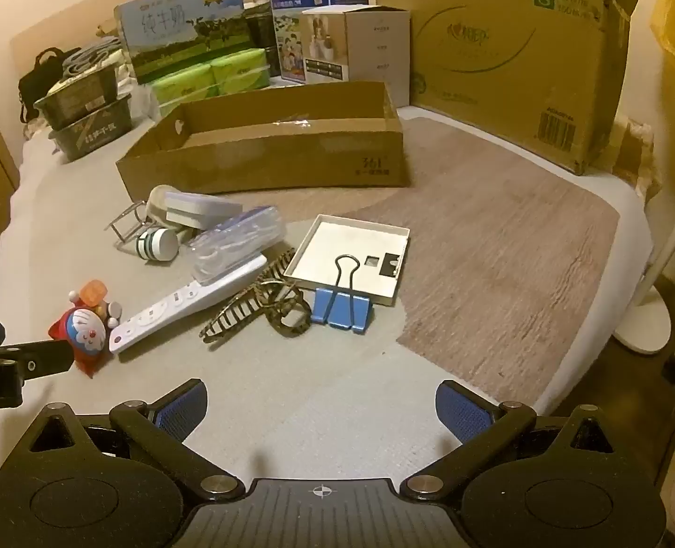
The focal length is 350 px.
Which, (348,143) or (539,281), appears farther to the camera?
(348,143)

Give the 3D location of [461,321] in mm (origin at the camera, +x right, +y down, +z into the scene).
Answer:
(91, 33, 245)

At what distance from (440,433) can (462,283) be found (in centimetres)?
12.6

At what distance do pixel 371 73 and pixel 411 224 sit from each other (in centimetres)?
31.2

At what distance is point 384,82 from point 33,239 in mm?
574

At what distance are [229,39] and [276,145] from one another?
52.0 cm

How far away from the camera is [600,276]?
268 mm

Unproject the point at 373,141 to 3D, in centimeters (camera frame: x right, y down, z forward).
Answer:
(3.7, -13.4, 33.7)

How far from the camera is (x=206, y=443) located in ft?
0.622

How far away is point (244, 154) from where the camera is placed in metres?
0.348

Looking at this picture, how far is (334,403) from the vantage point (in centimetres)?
20.7

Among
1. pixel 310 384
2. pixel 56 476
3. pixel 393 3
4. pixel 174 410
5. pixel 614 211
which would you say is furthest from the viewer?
pixel 393 3

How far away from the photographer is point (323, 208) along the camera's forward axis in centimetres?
35.3

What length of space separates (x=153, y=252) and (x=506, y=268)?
0.317 m

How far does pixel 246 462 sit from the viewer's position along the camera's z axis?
18.1cm

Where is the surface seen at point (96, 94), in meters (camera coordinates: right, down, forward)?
(-0.490, -0.386, 0.531)

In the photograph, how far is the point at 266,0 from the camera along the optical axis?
61.9 centimetres

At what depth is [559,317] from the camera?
237 millimetres

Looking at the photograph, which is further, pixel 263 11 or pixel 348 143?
pixel 263 11

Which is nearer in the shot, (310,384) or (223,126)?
(310,384)

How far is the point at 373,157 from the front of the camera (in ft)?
1.147

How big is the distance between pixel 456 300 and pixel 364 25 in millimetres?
426

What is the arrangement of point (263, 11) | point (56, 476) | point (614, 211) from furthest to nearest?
point (263, 11) → point (614, 211) → point (56, 476)
